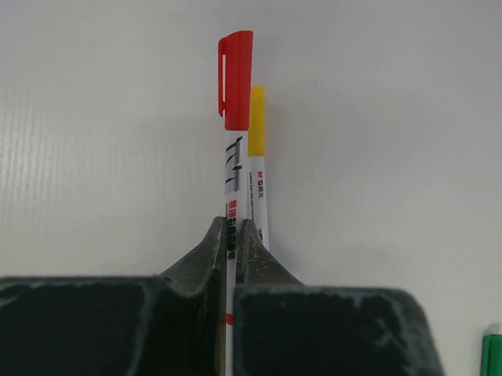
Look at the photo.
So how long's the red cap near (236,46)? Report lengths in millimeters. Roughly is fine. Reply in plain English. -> Roughly 40 mm.
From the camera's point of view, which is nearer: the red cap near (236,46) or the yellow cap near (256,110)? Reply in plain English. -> Going with the red cap.
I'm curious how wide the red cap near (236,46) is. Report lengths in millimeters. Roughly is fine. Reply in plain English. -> Probably around 15 mm.
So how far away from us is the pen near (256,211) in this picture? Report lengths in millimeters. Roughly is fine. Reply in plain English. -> That's 175 mm.
